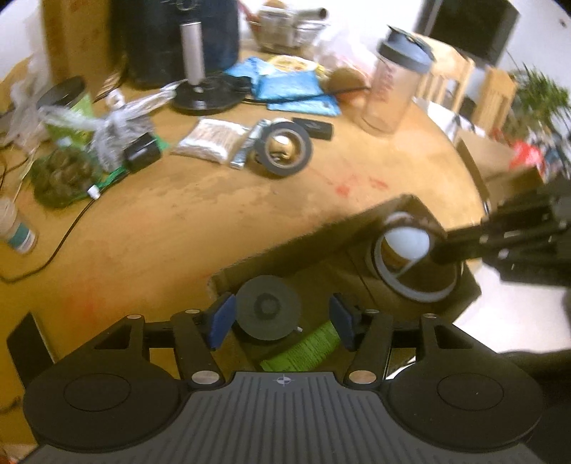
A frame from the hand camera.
If the shaker bottle at x=405, y=57 and the black tape roll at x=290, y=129 swapped places, would the shaker bottle at x=405, y=57 end up farther right in the picture?
Answer:
No.
From the camera's view, the space between the shaker bottle at x=405, y=57 and the black tape roll lies on which side of the black tape roll, right or left?
Answer:
Right.
Turn the image upside down: which of the black tape roll or the shaker bottle at x=405, y=57 would now appear lower?
Answer:
The shaker bottle.
If this photo were flipped upside down, would the shaker bottle at x=405, y=57 appear above the black tape roll?
Answer:
No.
